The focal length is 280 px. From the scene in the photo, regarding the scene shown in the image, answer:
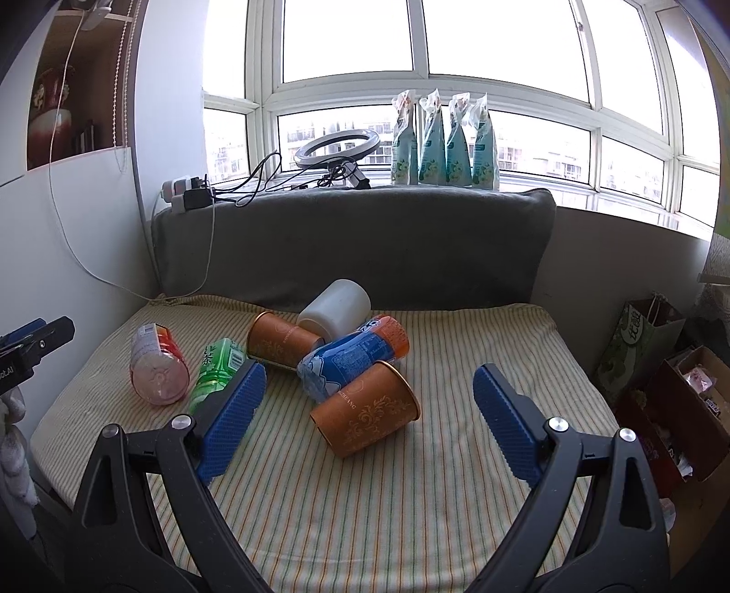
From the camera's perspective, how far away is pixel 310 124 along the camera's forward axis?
109.1 cm

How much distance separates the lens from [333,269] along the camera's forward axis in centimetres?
48.5

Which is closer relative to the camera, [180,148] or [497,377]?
[497,377]

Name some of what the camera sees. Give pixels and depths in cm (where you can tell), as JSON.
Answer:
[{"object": "blue cup", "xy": [351, 354], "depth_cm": 28.6}, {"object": "striped cushion", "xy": [411, 502], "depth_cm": 18.3}, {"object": "white cup", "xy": [336, 306], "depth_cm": 36.4}, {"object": "ring light", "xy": [338, 146]}, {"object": "grey bolster", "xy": [356, 247], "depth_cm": 46.7}, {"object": "copper cup", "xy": [365, 415], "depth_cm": 21.9}]

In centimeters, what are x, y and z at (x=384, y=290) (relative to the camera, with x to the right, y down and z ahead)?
(3.0, 0.3, 49.0)

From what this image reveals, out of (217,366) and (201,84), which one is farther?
(201,84)

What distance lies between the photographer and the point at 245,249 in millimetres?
488

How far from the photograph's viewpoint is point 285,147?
3.733 feet

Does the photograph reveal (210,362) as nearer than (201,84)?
Yes

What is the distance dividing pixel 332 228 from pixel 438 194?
183 millimetres

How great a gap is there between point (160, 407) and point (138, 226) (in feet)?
1.585

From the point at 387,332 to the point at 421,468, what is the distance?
0.512ft

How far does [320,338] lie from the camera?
336 millimetres

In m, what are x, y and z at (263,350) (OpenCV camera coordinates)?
(-0.126, 0.074, 0.319)

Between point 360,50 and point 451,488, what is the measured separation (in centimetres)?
140.1

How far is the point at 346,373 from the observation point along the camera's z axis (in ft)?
0.887

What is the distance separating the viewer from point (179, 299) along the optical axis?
53.2cm

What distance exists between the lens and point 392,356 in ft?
1.033
